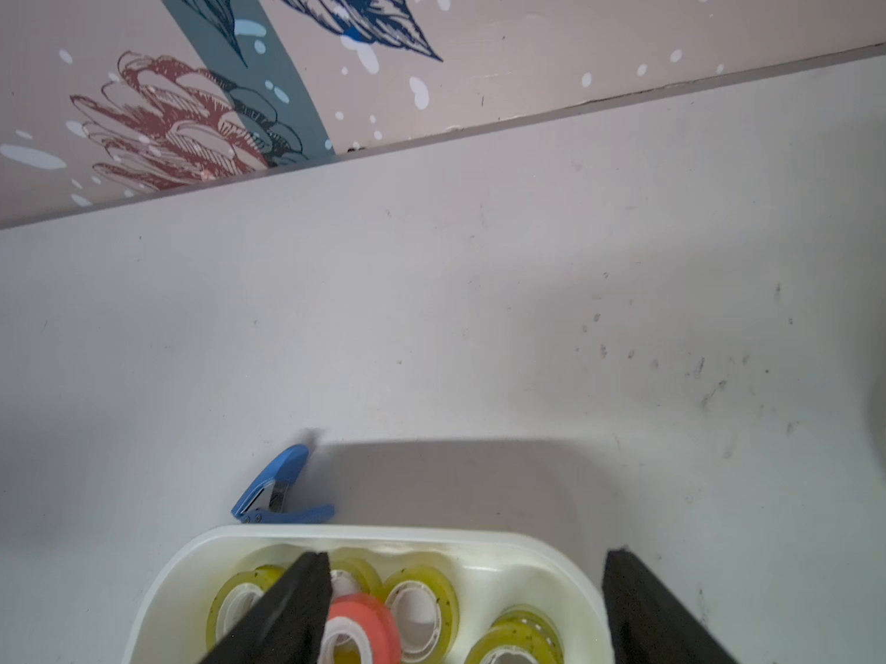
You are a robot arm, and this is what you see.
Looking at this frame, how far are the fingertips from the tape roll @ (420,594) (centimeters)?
~17.2cm
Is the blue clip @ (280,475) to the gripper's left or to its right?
Left
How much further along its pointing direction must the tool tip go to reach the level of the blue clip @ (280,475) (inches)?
~5.6in
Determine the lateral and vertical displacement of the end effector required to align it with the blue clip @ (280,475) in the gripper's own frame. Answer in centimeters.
Left 12.7cm / down 10.8cm
